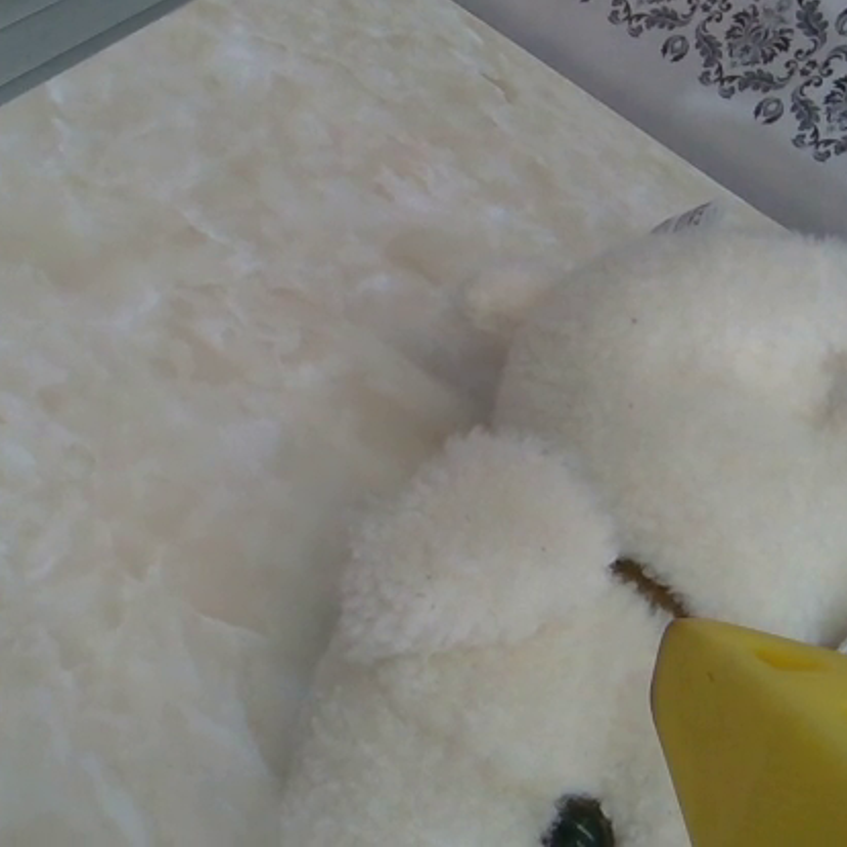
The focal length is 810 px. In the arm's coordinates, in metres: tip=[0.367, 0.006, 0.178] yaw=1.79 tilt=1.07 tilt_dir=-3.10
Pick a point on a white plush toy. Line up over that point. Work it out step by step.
White plush toy: pixel (708, 442)
Spot straight below the gripper: (140, 791)
Error right in the image ≈ 0.124 m
Error up in the image ≈ 0.075 m
Image right, in the arm's axes = (cos(yaw), sin(yaw)) = (cos(1.79), sin(1.79)) = (-0.217, 0.976)
Image up, in the arm's axes = (-sin(yaw), cos(yaw)) = (-0.976, -0.217)
Move = error right · image right + error up · image up = 0.124 · (-0.217, 0.976) + 0.075 · (-0.976, -0.217) = (-0.100, 0.105) m
Goal = tip + move = (0.367, 0.006) + (-0.100, 0.105) = (0.267, 0.111) m
Length of the move = √((-0.100)² + 0.105²) = 0.145 m
Lined up to begin with (within 0.02 m)? 0.145 ≥ 0.02, so no
